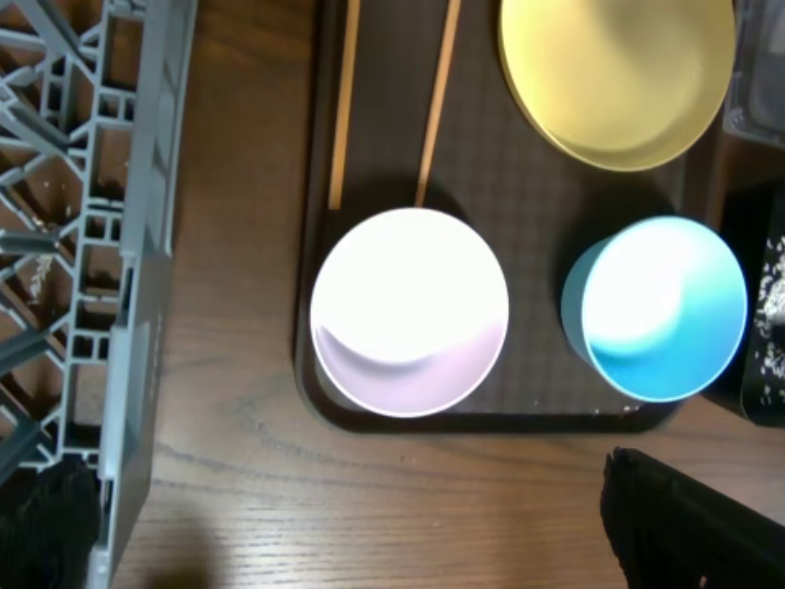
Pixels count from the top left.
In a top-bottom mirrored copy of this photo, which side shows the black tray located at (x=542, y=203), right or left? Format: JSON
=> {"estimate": "right"}
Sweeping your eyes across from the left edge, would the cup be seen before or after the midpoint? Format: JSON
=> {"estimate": "after"}
